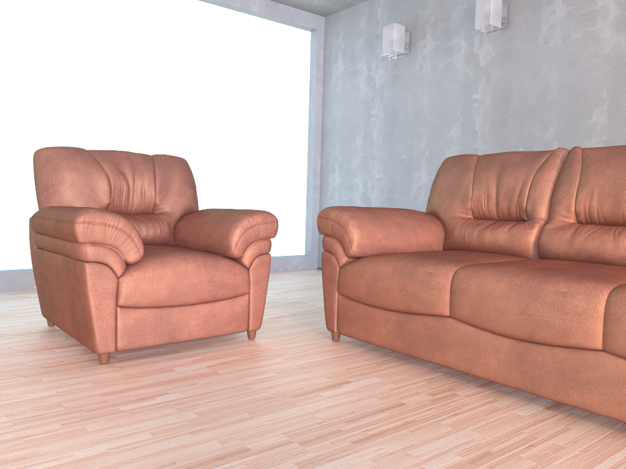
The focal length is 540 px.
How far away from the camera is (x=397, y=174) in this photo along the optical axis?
4578 millimetres

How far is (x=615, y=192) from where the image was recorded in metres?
2.25

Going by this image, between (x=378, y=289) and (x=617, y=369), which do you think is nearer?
(x=617, y=369)

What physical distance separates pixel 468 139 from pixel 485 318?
239 cm

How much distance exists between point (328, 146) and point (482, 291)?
352 cm

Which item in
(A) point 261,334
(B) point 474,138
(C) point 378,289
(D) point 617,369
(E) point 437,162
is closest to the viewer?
(D) point 617,369

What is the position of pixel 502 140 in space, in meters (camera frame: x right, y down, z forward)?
(1.33, -0.66, 3.81)

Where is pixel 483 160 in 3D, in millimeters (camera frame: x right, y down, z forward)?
(900, -393, 2865)

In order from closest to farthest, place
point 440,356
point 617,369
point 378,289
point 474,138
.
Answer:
point 617,369, point 440,356, point 378,289, point 474,138

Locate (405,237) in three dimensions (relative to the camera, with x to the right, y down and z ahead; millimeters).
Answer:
(453, 17, 2669)

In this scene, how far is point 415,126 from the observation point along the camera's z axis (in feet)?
14.5

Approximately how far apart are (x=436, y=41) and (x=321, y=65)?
1.38 meters

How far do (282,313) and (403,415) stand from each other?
5.21 feet

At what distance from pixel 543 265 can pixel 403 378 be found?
26.9 inches

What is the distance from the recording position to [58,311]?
2.46m

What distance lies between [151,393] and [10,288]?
2.40 metres

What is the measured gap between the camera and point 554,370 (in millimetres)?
1744

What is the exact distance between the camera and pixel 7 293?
12.0ft

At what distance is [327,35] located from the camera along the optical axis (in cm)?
525

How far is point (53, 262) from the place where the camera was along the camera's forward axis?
2404 mm

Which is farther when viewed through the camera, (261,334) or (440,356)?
(261,334)

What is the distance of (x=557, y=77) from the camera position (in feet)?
11.5

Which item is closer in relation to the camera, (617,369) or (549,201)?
(617,369)
